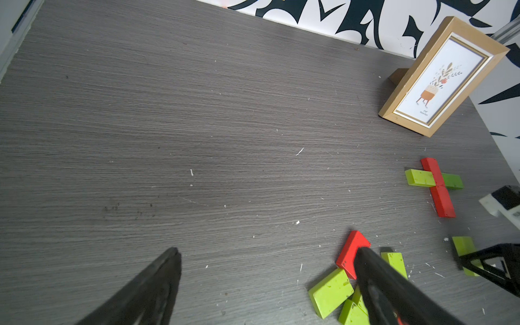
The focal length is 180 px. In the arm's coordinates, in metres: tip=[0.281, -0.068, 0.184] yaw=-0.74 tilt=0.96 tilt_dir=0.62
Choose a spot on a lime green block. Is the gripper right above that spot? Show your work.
Lime green block: pixel (333, 290)
Where the gripper would land: (229, 254)
Error right in the image ≈ 0.142 m
Error up in the image ≈ -0.042 m
Image right, in the arm's axes = (cos(yaw), sin(yaw)) = (cos(-0.74), sin(-0.74)) = (0.738, -0.674)
Image up, in the arm's axes = (-sin(yaw), cos(yaw)) = (0.674, 0.738)
Move = error right * image right + error up * image up = 0.142 * (0.738, -0.674) + (-0.042) * (0.674, 0.738) = (0.076, -0.127) m
Target = tip + move = (0.281, -0.068) + (0.076, -0.127) = (0.357, -0.195) m
Distance to move = sqrt(0.076^2 + (-0.127)^2) = 0.148 m
Lined up (within 0.02 m)? 0.148 >= 0.02, so no
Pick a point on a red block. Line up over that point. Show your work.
Red block: pixel (356, 240)
Where the gripper would land: (229, 254)
Error right in the image ≈ 0.195 m
Error up in the image ≈ 0.017 m
Image right, in the arm's axes = (cos(yaw), sin(yaw)) = (cos(-0.74), sin(-0.74)) = (0.738, -0.674)
Image up, in the arm's axes = (-sin(yaw), cos(yaw)) = (0.674, 0.738)
Move = error right * image right + error up * image up = 0.195 * (0.738, -0.674) + 0.017 * (0.674, 0.738) = (0.155, -0.119) m
Target = tip + move = (0.281, -0.068) + (0.155, -0.119) = (0.436, -0.187) m
Distance to move = sqrt(0.155^2 + (-0.119)^2) = 0.195 m
Lined up to begin with (within 0.02 m)? 0.195 >= 0.02, so no
